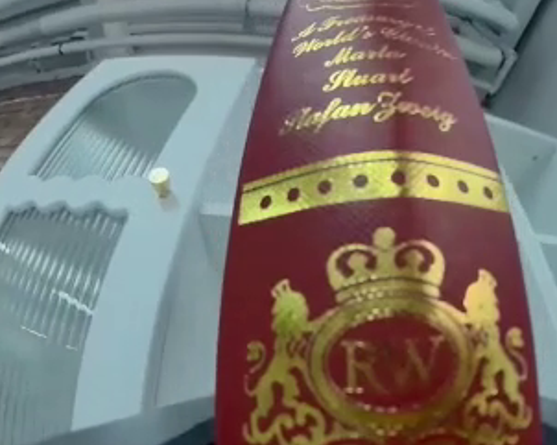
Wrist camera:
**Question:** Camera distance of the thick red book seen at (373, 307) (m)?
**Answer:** approx. 0.050 m

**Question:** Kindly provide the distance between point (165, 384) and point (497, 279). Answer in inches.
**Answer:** approx. 9.1 in

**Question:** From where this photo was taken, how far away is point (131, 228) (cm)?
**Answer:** approx. 25.1 cm

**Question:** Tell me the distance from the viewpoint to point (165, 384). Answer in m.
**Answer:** approx. 0.198 m

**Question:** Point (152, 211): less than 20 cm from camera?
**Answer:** no

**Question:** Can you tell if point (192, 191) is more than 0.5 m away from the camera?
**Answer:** no

